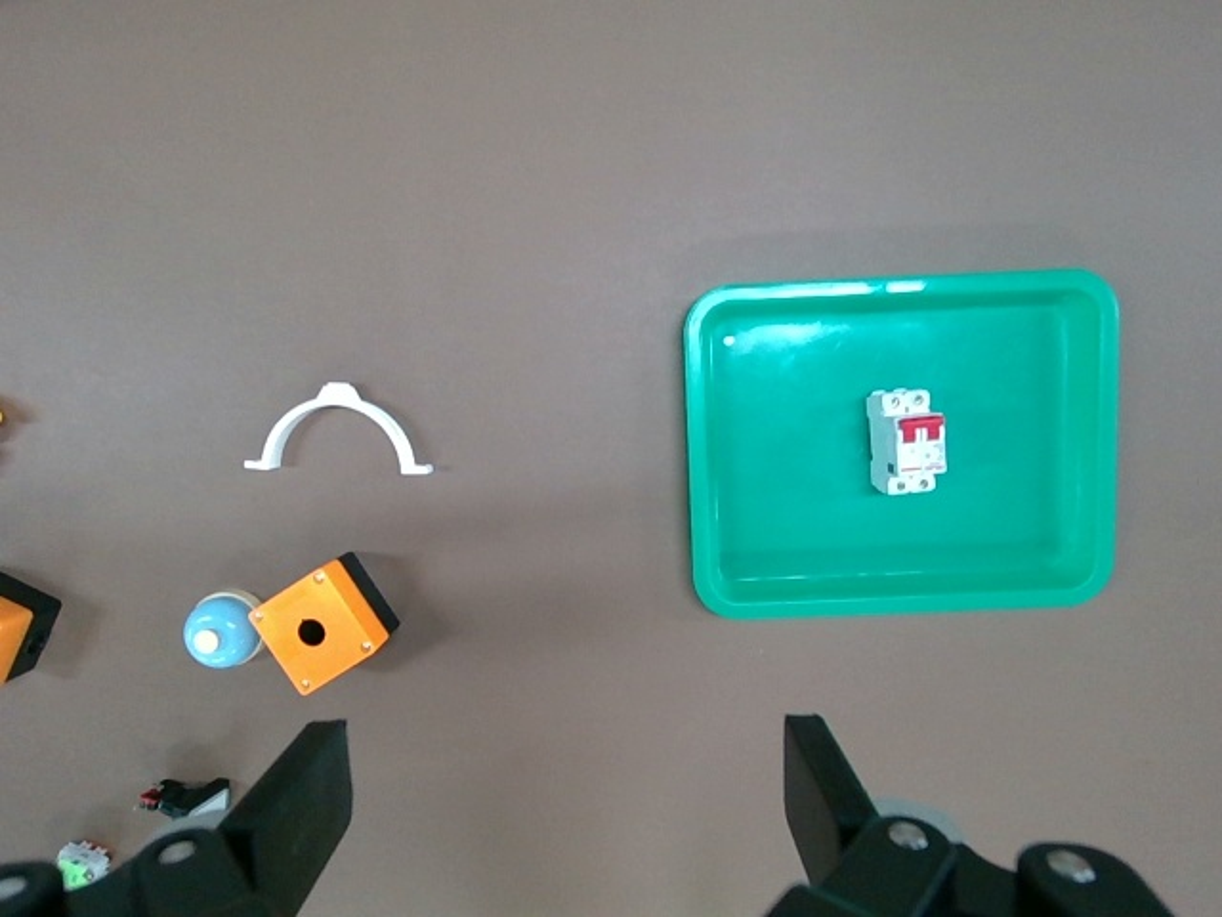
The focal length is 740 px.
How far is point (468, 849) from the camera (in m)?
0.650
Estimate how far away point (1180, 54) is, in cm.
55.9
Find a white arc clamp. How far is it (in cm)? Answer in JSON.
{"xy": [337, 392], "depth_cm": 59.5}
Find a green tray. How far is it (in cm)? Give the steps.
Location: (1012, 352)
Endpoints: (690, 453), (1115, 435)
Size in the image = sqrt((1115 - 690)^2 + (453 - 435)^2) = 425 px
Physical size: about 32.8 cm
Distance = focal length * physical size / size in the image = 740 * 32.8 / 425 = 57.1 cm
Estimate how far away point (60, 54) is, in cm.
58.4
